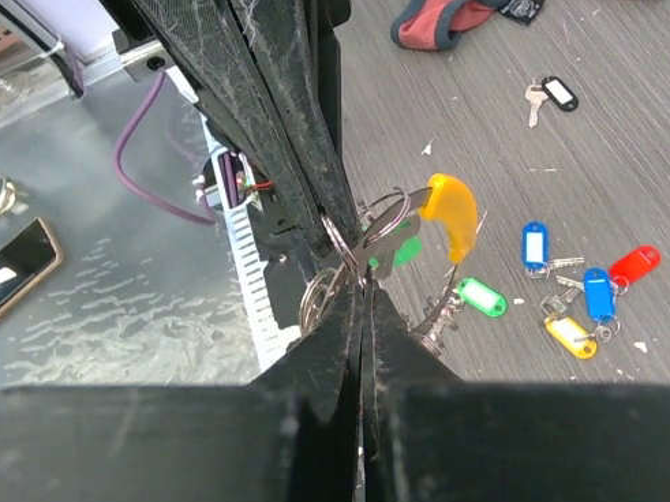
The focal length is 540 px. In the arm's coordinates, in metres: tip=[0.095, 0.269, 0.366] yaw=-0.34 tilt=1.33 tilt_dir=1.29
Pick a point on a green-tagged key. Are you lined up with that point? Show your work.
Green-tagged key: pixel (474, 292)
Spot straight below the gripper: (465, 429)
Offset right in the image ~ 0.017 m
Offset up in the image ~ 0.119 m
Image right, in the arm's axes = (cos(yaw), sin(yaw)) = (cos(-0.34), sin(-0.34)) = (0.943, -0.333)
Image up, in the arm's axes = (-sin(yaw), cos(yaw)) = (0.333, 0.943)
Move = offset right * image right + offset up * image up = 0.017 * (0.943, -0.333) + 0.119 * (0.333, 0.943) = (0.056, 0.107) m
Goal = tip + move = (0.095, 0.269) + (0.056, 0.107) = (0.151, 0.376) m
Distance to move = sqrt(0.056**2 + 0.107**2) = 0.121 m
Lined up (within 0.02 m)? 0.121 >= 0.02, so no
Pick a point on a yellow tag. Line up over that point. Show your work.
Yellow tag: pixel (564, 330)
Spot straight below the gripper: (465, 429)
Offset right in the image ~ 0.091 m
Offset up in the image ~ 0.078 m
Image right, in the arm's axes = (cos(yaw), sin(yaw)) = (cos(-0.34), sin(-0.34)) = (0.943, -0.333)
Image up, in the arm's axes = (-sin(yaw), cos(yaw)) = (0.333, 0.943)
Move = offset right * image right + offset up * image up = 0.091 * (0.943, -0.333) + 0.078 * (0.333, 0.943) = (0.112, 0.043) m
Goal = tip + move = (0.095, 0.269) + (0.112, 0.043) = (0.207, 0.312) m
Distance to move = sqrt(0.112**2 + 0.043**2) = 0.120 m
Lined up before moving (within 0.02 m)? 0.120 >= 0.02, so no
